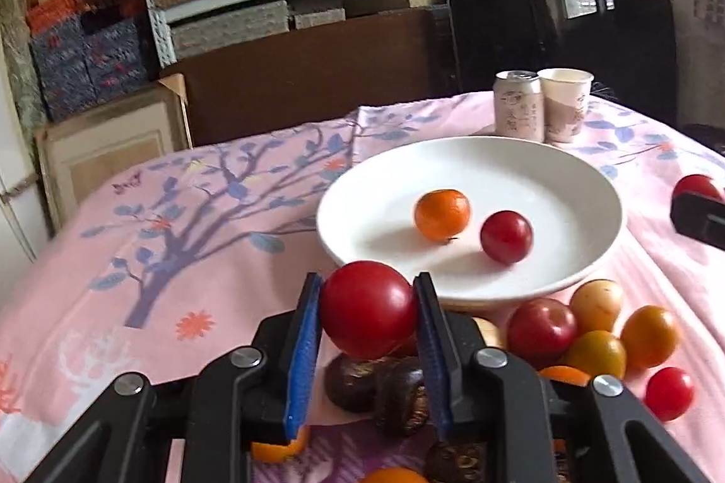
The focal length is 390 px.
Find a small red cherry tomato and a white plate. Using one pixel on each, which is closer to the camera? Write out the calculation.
Small red cherry tomato: at (506, 233), depth ≈ 25.4 cm
White plate: at (573, 208), depth ≈ 31.1 cm
Comparison: 25.4 < 31.1
Closer: small red cherry tomato
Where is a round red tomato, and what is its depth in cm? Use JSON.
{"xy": [672, 387], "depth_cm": 13.2}
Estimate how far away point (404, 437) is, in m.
0.160
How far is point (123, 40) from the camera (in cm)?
110.2
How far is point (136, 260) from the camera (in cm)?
35.2
